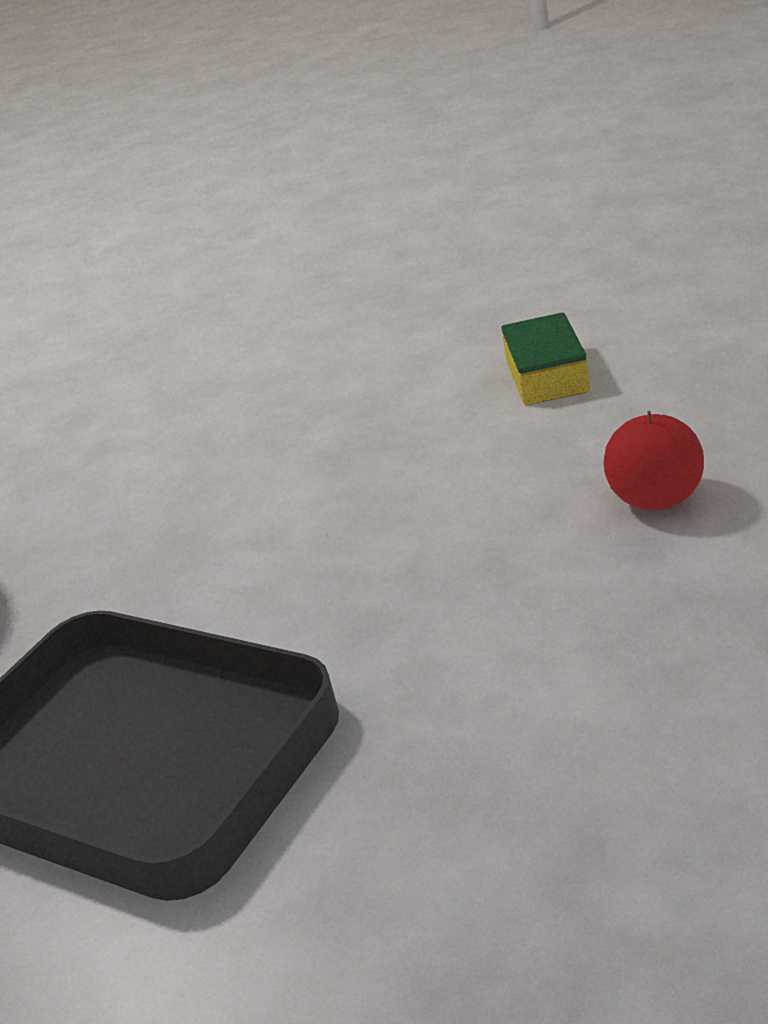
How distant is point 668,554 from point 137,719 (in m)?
0.400

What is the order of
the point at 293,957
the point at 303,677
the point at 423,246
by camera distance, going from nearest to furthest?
the point at 293,957, the point at 303,677, the point at 423,246

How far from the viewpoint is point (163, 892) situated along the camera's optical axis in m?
0.765

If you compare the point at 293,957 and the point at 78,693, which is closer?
the point at 293,957

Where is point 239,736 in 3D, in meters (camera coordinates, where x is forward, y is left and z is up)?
(0.874, 0.097, -0.151)

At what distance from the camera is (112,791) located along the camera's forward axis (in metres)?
0.852

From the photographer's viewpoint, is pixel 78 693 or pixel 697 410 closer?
pixel 78 693

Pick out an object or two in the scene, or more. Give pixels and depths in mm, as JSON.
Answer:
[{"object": "tray", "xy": [153, 748], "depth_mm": 880}]

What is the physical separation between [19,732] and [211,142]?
1369mm

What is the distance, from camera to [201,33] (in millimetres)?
2767

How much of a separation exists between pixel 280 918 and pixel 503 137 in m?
1.334

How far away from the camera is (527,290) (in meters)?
1.383

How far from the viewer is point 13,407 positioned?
1383 millimetres

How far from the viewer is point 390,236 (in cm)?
158.7

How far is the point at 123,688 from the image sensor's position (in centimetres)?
94.1

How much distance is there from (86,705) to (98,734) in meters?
0.037

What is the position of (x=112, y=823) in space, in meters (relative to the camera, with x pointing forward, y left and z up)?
(0.827, 0.173, -0.198)

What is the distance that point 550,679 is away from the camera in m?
0.867
